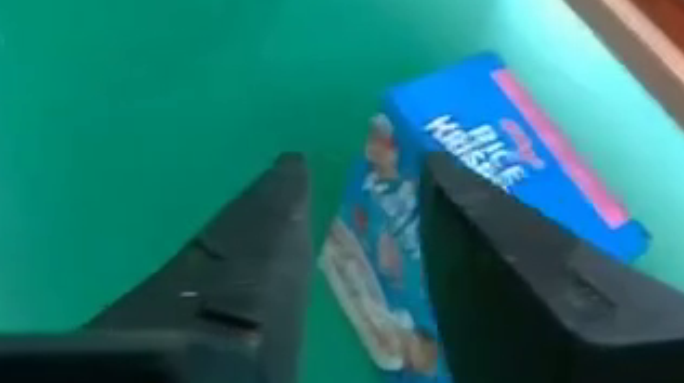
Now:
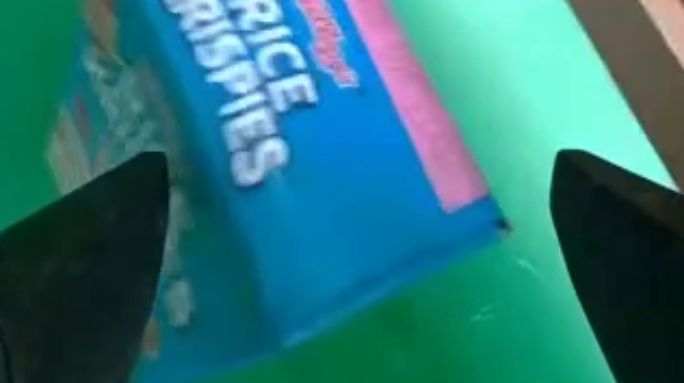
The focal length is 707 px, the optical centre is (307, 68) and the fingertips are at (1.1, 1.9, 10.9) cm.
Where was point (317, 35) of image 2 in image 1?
[518, 143]
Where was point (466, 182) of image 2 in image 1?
[618, 211]
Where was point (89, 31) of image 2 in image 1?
[371, 165]
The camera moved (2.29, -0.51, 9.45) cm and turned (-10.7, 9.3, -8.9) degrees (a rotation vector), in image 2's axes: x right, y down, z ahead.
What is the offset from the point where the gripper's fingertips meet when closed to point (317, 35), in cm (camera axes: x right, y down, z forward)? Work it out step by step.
In image 1: (518, 143)
Lens distortion: small
Corrected for the turn = (518, 143) rotated by (10.7, -9.3, 8.9) degrees = (394, 32)
Shift in x = 394 - 317 = 77 px
Pixels from centre = 394 - 307 = 87 px
Depth = (focal length * move right - pixels from centre * move ahead) / shift = (707 * 2.29 - 87 * 9.45) / 77 = (1619.03 - 822.15) / 77 = 796.88 / 77 = 10.3 cm
Right of the camera = (x - centre x) * depth / focal length = (317 - 307) * 10.3 / 707 = 0.1 cm
Down from the camera = (y - centre y) * depth / focal length = (35 - 68) * 10.3 / 707 = -0.5 cm
From the fingertips = (right, down, depth) - fingertips = (0.1, -0.5, 10.3) - (1.1, 1.9, 10.9) = (-1.0, -2.4, -0.6) cm
Would the fingertips close on that exact spot? no
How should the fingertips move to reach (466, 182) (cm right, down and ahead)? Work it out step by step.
In image 1: (618, 211)
Lens distortion: small
Corrected for the turn = (618, 211) rotated by (10.7, -9.3, 8.9) degrees = (470, 108)
Shift in y = 108 - 182 = -74 px
Pixels from centre = 108 - 68 = 40 px
Depth = (focal length * move down - pixels from centre * move ahead) / shift = (707 * (-0.51) - 40 * 9.45) / (-74) = (-360.57 - 378) / (-74) = -738.57 / (-74) = 10.0 cm
Right of the camera = (x - centre x) * depth / focal length = (466 - 307) * 10.0 / 707 = 2.2 cm
Down from the camera = (y - centre y) * depth / focal length = (182 - 68) * 10.0 / 707 = 1.6 cm
From the fingertips = (right, down, depth) - fingertips = (2.2, 1.6, 10.0) - (1.1, 1.9, 10.9) = (1.1, -0.3, -0.9) cm
Would the fingertips close on that exact spot? yes
